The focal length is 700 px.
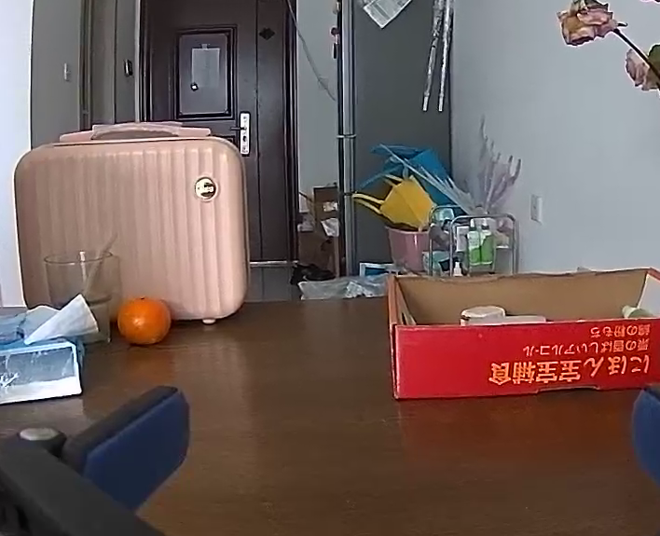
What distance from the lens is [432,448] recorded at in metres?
0.528

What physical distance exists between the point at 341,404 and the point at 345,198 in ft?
9.615

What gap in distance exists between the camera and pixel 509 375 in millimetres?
612

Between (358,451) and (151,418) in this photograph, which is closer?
(151,418)

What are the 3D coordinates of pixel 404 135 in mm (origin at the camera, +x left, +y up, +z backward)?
(-371, 670, -3482)

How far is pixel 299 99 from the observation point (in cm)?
509.8

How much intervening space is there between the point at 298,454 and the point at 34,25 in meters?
2.919

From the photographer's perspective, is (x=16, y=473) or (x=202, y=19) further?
(x=202, y=19)

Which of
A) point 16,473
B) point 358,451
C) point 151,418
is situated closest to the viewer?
point 16,473

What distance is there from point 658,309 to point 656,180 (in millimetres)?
855

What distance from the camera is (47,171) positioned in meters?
0.826

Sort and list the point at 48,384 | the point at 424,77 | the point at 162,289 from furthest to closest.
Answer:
the point at 424,77, the point at 162,289, the point at 48,384

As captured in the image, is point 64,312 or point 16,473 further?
point 64,312

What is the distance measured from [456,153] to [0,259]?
2.258m

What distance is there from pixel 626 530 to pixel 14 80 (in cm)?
305.4

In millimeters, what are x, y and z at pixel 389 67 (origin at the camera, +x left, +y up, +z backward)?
(-288, 1007, -3408)

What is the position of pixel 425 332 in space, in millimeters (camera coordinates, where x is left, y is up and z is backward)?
(-83, -56, -605)

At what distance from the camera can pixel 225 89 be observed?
16.633 ft

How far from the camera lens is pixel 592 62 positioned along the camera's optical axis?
70.37 inches

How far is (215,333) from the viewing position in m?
0.859

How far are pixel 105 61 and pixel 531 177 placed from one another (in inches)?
122.19

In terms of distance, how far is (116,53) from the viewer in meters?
4.444

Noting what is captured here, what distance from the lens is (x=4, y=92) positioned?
2801mm
